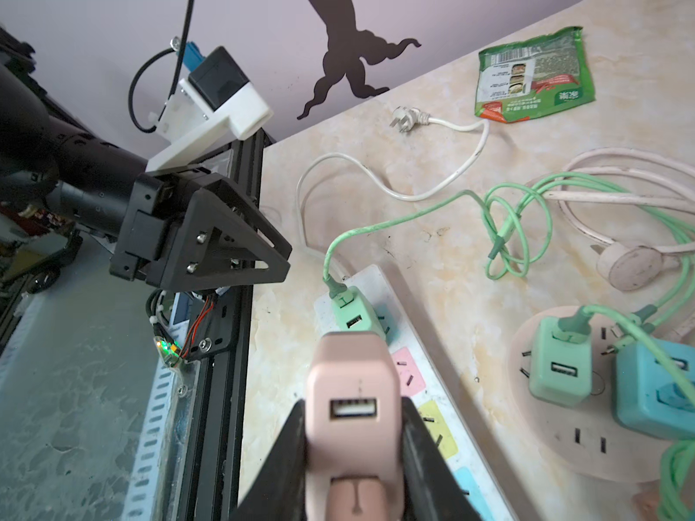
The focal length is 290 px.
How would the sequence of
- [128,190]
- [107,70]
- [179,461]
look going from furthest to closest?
[107,70] → [179,461] → [128,190]

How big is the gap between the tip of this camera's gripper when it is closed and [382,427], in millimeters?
23

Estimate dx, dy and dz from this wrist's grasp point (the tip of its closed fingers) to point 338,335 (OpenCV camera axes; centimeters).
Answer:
(-0.4, -2.3, 0.1)

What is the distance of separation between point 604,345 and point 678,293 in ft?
0.281

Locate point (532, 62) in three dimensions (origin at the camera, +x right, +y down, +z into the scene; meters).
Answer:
(0.246, -0.246, 0.372)

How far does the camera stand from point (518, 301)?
259 millimetres

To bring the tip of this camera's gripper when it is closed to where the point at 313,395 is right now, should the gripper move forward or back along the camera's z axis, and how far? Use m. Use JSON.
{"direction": "back", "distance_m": 0.020}

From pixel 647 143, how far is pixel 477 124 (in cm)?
16.3

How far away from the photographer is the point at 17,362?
0.494 metres

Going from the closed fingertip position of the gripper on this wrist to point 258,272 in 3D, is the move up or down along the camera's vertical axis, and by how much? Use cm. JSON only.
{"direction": "up", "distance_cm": 3.9}

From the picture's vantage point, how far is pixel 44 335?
50.3 centimetres

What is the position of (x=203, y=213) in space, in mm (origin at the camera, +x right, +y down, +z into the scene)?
(-90, -28, 184)

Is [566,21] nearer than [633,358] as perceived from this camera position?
No

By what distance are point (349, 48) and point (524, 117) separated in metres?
0.314

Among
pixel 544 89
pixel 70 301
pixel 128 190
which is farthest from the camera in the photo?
pixel 70 301

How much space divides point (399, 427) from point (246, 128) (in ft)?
0.613

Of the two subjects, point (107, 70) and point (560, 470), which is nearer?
point (560, 470)

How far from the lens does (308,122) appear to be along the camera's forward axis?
1.922 ft

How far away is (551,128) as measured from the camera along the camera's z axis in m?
0.328

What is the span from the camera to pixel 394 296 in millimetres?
273

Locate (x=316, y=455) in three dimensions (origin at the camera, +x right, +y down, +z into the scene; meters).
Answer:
(-0.008, 0.046, 0.076)

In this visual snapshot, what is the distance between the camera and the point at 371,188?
0.389 m

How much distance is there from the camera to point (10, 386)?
1.551ft

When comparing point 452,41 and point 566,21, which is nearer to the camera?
point 566,21

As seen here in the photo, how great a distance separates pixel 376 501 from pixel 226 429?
0.971 feet

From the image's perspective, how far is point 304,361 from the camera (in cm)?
31.0

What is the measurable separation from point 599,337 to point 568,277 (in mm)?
65
